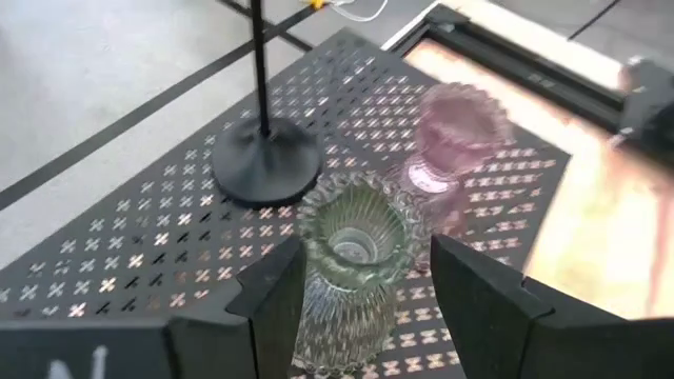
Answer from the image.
**Measure the sideways offset of the slender black candlestick @ (260,66) from the jaws. In mm, please.**
left: 46

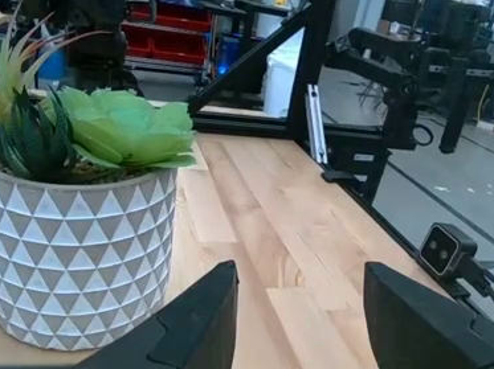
**Measure the sideways offset of the plant @ (133,135) from the jaws. In mm, please.**
left: 88

